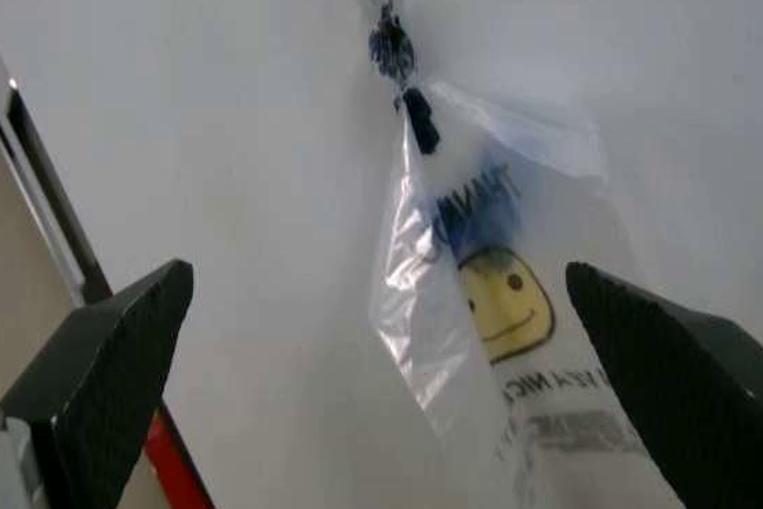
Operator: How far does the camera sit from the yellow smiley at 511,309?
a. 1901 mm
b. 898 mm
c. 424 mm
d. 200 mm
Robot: c. 424 mm
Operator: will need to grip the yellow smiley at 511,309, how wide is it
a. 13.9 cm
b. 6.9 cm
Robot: b. 6.9 cm
